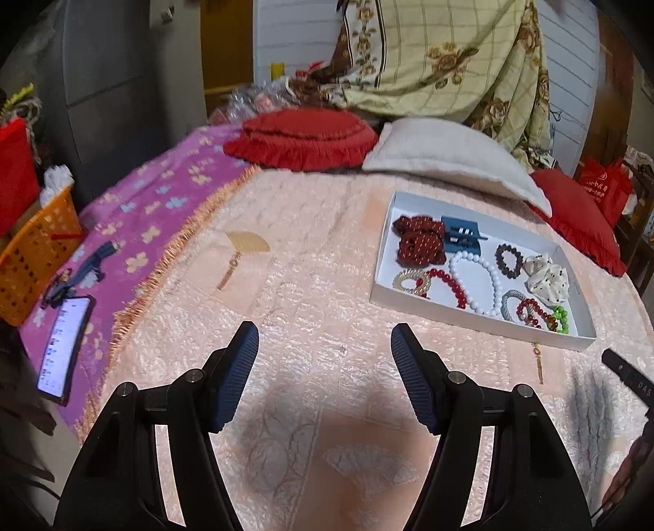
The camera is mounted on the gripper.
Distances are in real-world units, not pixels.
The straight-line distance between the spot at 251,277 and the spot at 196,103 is 57.9 inches.
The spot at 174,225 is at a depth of 13.8 inches.
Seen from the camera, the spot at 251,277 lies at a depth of 10.9 inches.
